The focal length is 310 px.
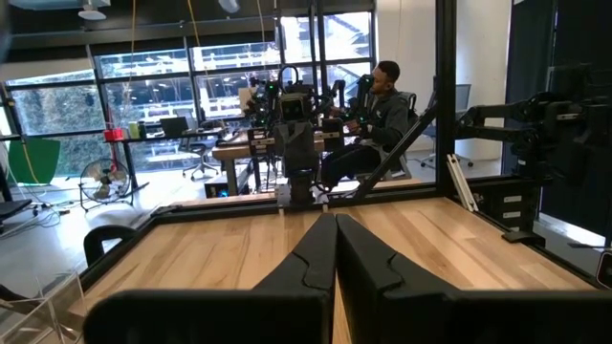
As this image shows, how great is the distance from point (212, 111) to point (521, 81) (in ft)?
11.176

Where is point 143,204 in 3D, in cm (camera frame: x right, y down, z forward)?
(-195.3, 34.6, 366.7)

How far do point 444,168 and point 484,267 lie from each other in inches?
13.53

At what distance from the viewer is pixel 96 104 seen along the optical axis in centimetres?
397.3

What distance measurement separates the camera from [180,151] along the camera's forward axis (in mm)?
4064

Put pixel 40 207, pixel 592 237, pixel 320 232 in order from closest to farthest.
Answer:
1. pixel 320 232
2. pixel 592 237
3. pixel 40 207

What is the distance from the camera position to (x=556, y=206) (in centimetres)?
236.2

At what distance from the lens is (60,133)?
3.965m

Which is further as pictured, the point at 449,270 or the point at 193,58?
the point at 193,58

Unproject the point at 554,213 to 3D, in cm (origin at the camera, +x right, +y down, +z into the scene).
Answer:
(192.2, 30.2, 239.2)

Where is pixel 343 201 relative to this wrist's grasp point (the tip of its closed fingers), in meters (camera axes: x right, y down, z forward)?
(0.078, 0.046, 0.658)

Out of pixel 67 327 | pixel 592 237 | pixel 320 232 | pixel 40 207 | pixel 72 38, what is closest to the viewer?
pixel 320 232

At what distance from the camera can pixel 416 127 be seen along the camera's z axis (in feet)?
2.411

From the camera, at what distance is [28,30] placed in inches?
152.95

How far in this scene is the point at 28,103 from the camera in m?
3.920

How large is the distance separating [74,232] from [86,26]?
2.689 m

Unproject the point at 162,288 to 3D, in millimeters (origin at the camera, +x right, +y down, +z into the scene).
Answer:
(-228, 177, 480)

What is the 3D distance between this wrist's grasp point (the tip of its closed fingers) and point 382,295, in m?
0.050

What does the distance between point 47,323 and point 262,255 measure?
30.1cm

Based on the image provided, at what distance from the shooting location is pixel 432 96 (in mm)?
734

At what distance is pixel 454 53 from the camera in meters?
0.699

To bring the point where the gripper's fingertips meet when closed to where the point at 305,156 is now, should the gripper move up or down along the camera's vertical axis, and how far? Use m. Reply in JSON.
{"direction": "up", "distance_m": 0.063}

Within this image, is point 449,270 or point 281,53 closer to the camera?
point 449,270

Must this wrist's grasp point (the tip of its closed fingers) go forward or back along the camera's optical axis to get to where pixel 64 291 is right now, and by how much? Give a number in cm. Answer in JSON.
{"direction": "forward", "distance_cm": 26.0}

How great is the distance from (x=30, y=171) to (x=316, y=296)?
4876 millimetres

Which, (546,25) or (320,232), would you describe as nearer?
(320,232)

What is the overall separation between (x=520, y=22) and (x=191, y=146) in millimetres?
3695
